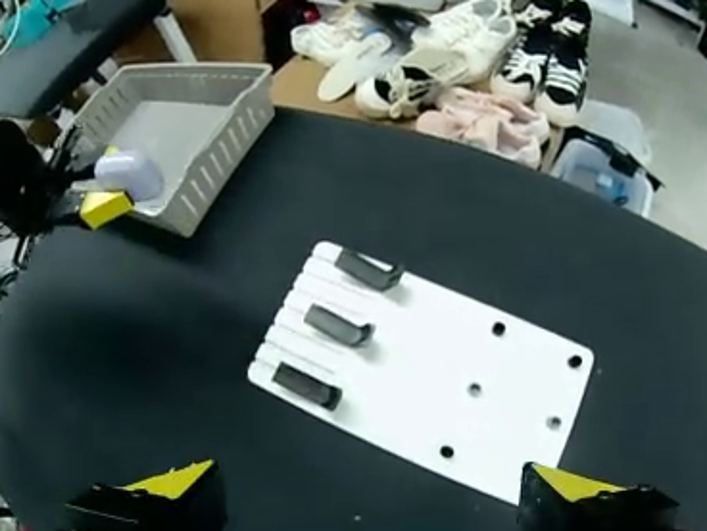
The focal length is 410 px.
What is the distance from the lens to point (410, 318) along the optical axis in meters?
0.373

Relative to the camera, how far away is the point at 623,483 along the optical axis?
275 millimetres

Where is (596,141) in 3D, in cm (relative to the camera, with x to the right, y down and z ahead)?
(80.3, -44.6, 114.8)

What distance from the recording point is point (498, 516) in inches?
11.33

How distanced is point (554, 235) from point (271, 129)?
0.383m

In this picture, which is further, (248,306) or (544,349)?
(248,306)

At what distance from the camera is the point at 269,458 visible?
34.3 cm

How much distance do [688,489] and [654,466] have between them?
0.058 m

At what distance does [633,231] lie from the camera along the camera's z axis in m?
0.385

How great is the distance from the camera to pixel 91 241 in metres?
0.506

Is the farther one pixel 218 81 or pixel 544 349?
pixel 218 81

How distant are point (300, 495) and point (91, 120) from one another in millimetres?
655

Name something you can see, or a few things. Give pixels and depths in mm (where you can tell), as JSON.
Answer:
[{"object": "board", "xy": [490, 395], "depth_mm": 330}, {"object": "box", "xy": [202, 127]}]

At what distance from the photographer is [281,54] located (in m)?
1.617

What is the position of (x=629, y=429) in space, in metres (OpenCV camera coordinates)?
(0.263, 0.149, 0.297)

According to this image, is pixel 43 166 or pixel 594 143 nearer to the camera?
pixel 43 166

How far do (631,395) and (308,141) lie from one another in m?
0.473

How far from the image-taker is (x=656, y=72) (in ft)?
5.100
